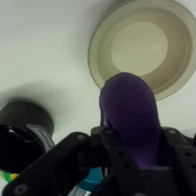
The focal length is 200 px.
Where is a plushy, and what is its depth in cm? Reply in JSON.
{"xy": [128, 100], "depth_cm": 14.3}
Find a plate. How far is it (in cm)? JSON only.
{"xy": [139, 49], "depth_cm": 31.4}
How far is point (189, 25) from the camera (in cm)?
26.0
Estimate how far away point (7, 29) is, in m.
0.31
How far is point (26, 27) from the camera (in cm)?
30.8
